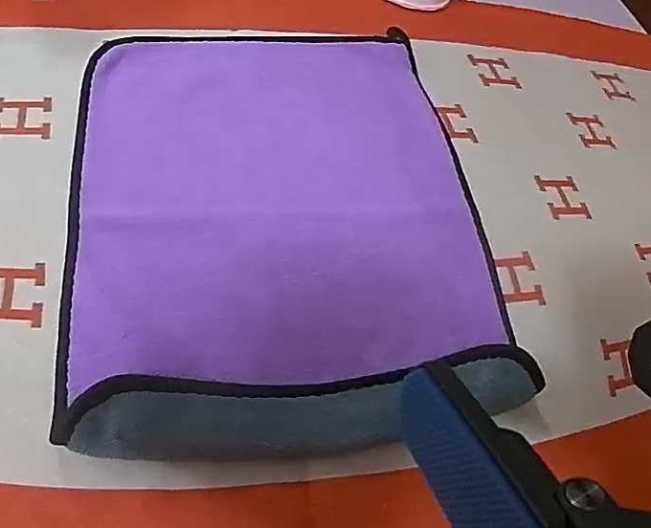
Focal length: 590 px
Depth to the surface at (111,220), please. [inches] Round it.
14 inches

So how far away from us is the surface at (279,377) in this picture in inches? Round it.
13 inches

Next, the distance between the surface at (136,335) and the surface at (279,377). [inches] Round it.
3 inches

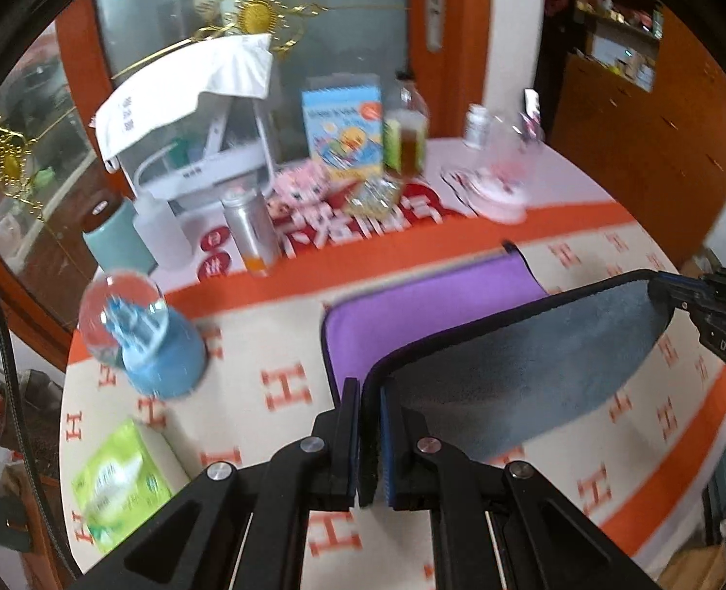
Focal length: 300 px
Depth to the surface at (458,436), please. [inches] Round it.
7 inches

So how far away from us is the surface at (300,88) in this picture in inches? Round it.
20 inches

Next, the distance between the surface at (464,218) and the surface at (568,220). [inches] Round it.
9 inches

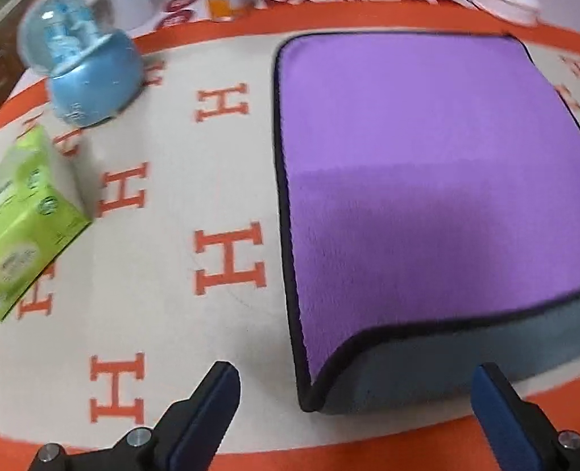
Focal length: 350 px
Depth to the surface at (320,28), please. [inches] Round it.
13 inches

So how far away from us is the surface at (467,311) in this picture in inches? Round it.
7 inches

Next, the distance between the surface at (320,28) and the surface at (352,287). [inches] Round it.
11 inches

